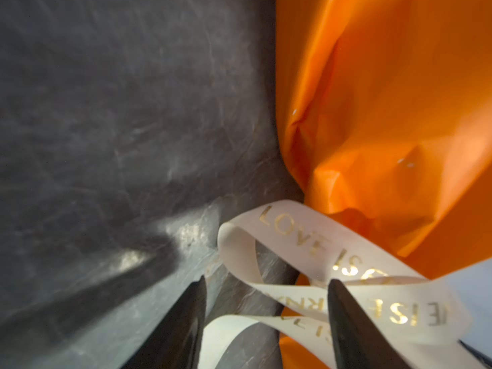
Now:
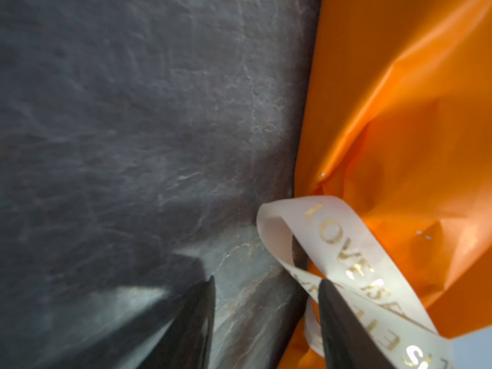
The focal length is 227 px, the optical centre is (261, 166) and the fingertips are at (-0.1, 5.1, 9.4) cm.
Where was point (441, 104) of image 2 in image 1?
out of view
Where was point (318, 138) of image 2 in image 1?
[286, 72]
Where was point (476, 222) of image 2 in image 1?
[464, 137]
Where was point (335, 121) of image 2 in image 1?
[298, 47]
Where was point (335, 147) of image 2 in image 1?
[301, 78]
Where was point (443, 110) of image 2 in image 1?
[417, 3]
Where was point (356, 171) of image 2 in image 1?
[328, 101]
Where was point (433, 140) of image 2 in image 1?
[409, 46]
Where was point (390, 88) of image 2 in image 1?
out of view
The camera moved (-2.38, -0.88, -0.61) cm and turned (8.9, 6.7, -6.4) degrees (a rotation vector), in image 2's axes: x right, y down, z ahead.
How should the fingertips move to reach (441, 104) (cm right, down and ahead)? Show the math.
In image 1: out of view, so can't triangulate
Depth ~ 7.7 cm
Right of the camera ~ 6.1 cm
Down from the camera ~ -1.9 cm
From the fingertips = (right, down, depth) - fingertips = (6.1, -1.9, 7.7) - (-0.1, 5.1, 9.4) = (6.2, -7.0, -1.7) cm
Is that point where the fingertips would close? no
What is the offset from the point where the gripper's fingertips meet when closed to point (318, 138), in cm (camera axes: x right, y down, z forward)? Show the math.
In image 1: (286, 72)
Lens distortion: small
Without the rotation = (286, 72) rotated by (-8.9, -6.7, 6.4) degrees = (267, 113)
Parallax in x = 267 - 318 = -51 px
Pixels from centre = 267 - 261 = 6 px
Depth = (focal length * move right - pixels from centre * move ahead) / parallax = (227 * (-2.38) - 6 * (-0.61)) / (-51) = (-540.26 - (-3.66)) / (-51) = -536.6 / (-51) = 10.5 cm
Right of the camera = (x - centre x) * depth / focal length = (318 - 261) * 10.5 / 227 = 2.6 cm
Down from the camera = (y - centre y) * depth / focal length = (138 - 166) * 10.5 / 227 = -1.3 cm
From the fingertips = (right, down, depth) - fingertips = (2.6, -1.3, 10.5) - (-0.1, 5.1, 9.4) = (2.7, -6.4, 1.1) cm
Is that point where the fingertips would close? no
